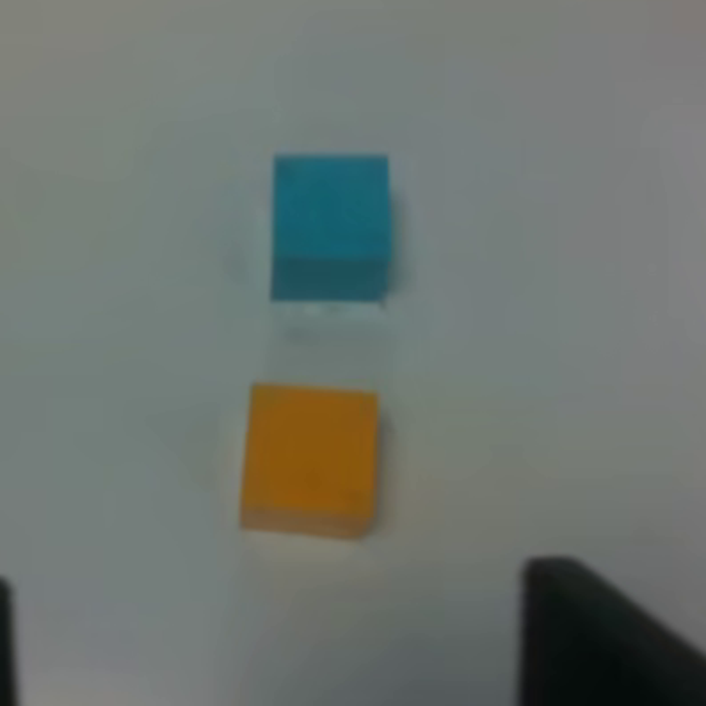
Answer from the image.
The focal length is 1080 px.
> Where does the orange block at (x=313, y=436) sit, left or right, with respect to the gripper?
right
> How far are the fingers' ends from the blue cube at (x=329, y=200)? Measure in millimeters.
260
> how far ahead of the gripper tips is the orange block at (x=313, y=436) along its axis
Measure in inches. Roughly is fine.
8
